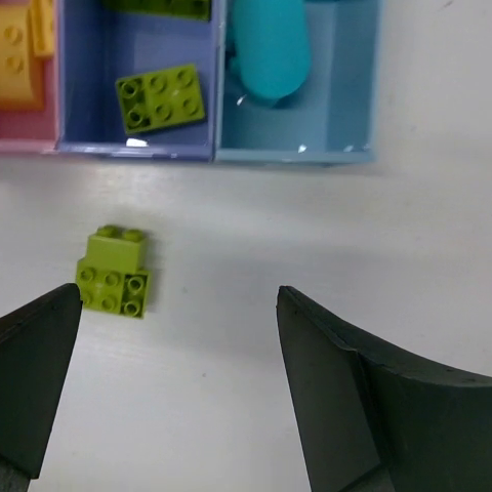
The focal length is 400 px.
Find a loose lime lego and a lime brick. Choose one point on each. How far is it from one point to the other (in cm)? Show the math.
Loose lime lego: at (114, 279), depth ≈ 25.1 cm
Lime brick: at (160, 98), depth ≈ 23.3 cm
Difference across the image ≈ 11.0 cm
Depth difference = 25.1 − 23.3 = 1.8 cm
Straight-line distance = √(difference across the image² + depth difference²) = √(11.0² + 1.8²) = 11.1 cm
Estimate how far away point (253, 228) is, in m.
0.263
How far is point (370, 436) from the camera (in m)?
0.071
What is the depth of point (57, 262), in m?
0.273
